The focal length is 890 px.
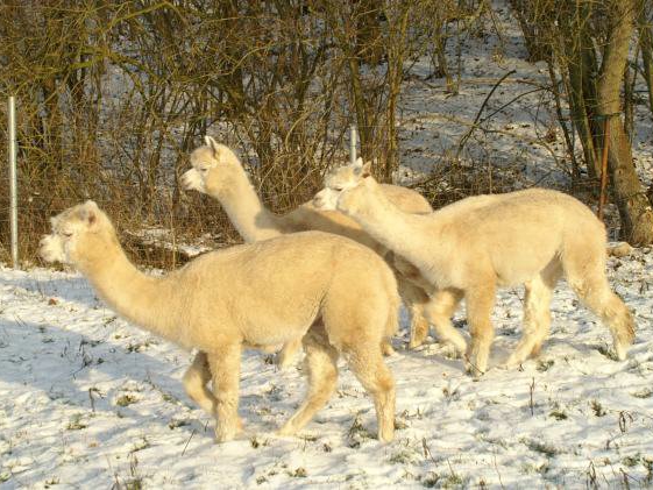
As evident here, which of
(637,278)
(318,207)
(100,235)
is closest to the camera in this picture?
(100,235)

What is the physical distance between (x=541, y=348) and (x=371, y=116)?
6.57 metres

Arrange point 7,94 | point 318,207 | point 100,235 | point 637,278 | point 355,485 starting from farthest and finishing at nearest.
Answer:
point 7,94, point 637,278, point 318,207, point 100,235, point 355,485

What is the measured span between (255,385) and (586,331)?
119 inches

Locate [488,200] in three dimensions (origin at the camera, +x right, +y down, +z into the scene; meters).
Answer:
(1.36, -0.37, 7.46)

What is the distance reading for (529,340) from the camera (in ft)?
23.4

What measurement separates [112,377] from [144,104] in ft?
22.4

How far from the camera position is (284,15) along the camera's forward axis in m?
13.4

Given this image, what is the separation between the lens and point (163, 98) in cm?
1331

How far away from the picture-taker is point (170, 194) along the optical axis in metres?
12.1

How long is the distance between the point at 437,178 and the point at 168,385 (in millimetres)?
7432

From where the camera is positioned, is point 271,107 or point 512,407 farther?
point 271,107

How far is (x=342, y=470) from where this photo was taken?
4.90 m

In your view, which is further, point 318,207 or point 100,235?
point 318,207

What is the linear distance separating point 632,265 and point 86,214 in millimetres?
7633

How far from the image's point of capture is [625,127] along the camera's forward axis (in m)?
14.3

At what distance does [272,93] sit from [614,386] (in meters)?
8.02

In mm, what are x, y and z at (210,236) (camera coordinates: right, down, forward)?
(-1597, -112, 12155)

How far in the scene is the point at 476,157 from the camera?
17.0 metres

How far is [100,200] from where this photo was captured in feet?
40.4

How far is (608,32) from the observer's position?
12.1 metres

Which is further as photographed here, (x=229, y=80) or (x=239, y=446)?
(x=229, y=80)

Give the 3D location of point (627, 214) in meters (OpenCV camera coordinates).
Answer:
(4.16, -0.42, 12.24)
